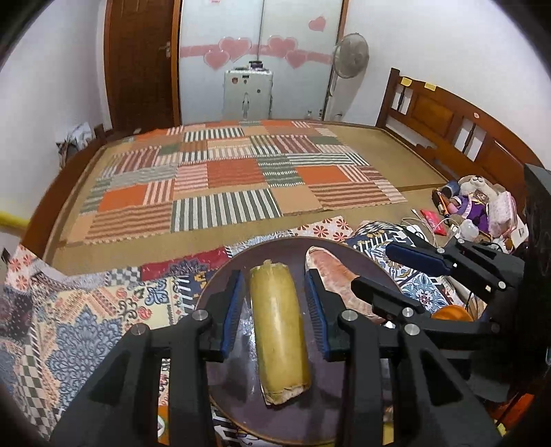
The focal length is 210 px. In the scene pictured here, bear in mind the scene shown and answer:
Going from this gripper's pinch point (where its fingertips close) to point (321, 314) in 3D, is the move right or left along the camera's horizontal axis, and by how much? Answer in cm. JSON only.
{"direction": "right", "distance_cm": 2.0}

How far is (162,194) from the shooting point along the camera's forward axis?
0.572 metres

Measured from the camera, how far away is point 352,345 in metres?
0.063

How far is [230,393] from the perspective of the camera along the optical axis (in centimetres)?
11.4

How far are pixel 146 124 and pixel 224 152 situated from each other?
1981mm

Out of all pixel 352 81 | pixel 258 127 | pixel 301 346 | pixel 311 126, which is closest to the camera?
pixel 301 346

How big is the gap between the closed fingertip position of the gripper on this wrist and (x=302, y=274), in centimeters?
7.7

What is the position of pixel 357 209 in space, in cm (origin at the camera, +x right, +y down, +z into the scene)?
(24.8, -3.8, 61.0)

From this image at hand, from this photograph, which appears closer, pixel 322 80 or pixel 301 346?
pixel 301 346

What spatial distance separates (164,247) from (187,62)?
1711 millimetres

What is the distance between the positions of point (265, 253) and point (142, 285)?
0.139 meters

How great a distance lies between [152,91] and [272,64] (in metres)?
1.364

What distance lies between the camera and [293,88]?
5.700ft

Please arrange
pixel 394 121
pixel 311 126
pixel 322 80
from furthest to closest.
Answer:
pixel 322 80
pixel 394 121
pixel 311 126

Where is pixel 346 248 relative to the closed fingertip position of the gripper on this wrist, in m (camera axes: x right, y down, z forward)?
(0.074, -0.007, 0.084)

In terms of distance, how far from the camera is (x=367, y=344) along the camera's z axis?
0.060 m

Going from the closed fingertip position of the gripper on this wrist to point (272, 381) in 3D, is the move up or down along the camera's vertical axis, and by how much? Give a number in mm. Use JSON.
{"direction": "down", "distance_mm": 67}

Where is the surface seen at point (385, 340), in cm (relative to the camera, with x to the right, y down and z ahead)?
(4.1, 4.5, 6.4)

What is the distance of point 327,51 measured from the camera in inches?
59.59

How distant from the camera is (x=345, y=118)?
70.75 inches

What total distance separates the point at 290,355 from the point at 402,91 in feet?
5.431

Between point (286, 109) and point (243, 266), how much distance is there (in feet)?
6.691

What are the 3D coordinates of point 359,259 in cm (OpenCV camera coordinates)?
(8.6, 3.9, 20.6)

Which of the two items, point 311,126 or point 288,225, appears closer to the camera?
point 288,225

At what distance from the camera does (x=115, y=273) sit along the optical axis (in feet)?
1.210

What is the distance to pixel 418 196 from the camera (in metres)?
0.737

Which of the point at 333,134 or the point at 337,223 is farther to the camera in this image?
the point at 333,134
